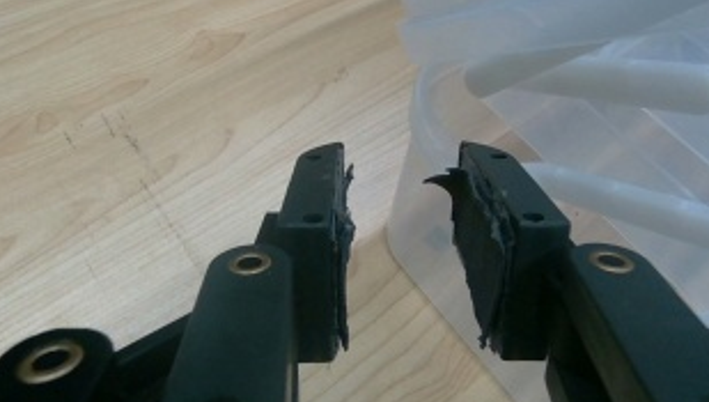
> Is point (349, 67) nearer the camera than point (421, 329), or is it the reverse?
Point (421, 329), by the look of it.
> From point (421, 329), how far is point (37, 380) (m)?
The distance is about 0.191 m.
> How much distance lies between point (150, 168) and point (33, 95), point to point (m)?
0.085 m
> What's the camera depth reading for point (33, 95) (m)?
Depth: 0.278 m.
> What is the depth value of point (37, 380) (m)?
0.059 m from the camera.
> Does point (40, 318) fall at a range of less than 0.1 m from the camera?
No.
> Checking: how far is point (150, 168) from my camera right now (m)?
It's about 0.263 m away.
